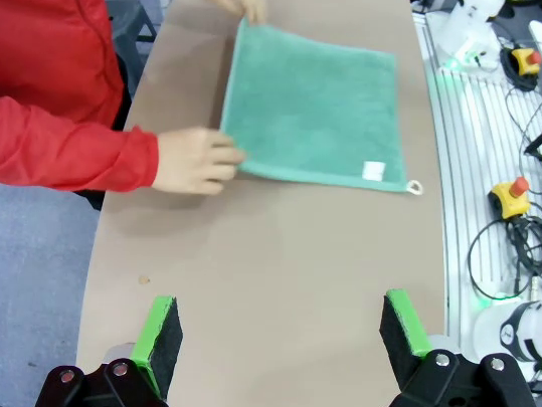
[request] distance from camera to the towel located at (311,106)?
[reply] 67.1 cm
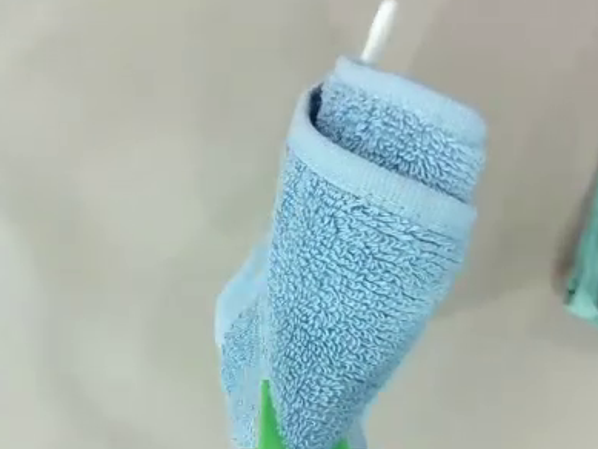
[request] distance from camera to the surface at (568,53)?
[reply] 29.8 cm
